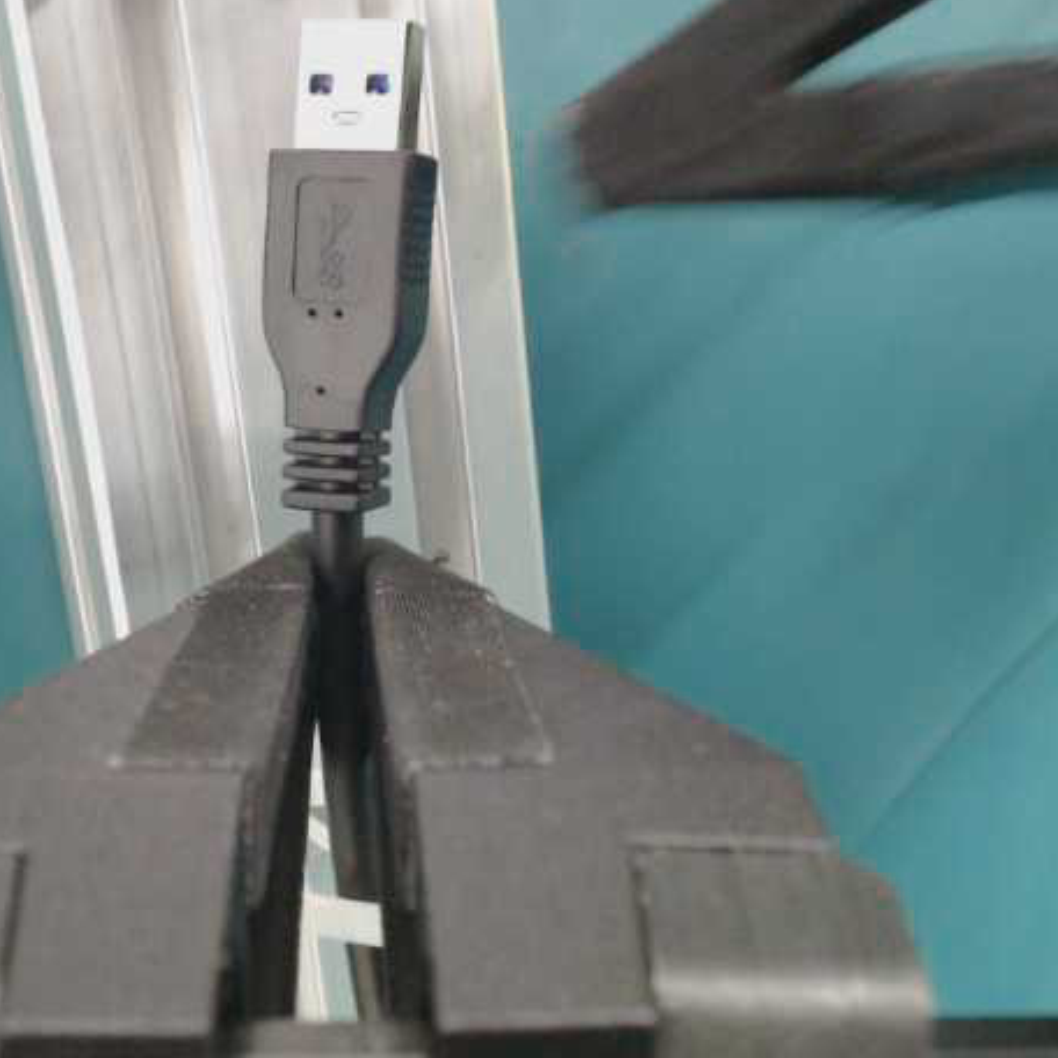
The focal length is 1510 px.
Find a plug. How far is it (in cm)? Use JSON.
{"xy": [349, 221], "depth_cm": 12.7}
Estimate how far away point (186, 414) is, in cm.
17.7
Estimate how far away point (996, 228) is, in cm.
26.3
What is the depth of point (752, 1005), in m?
0.078
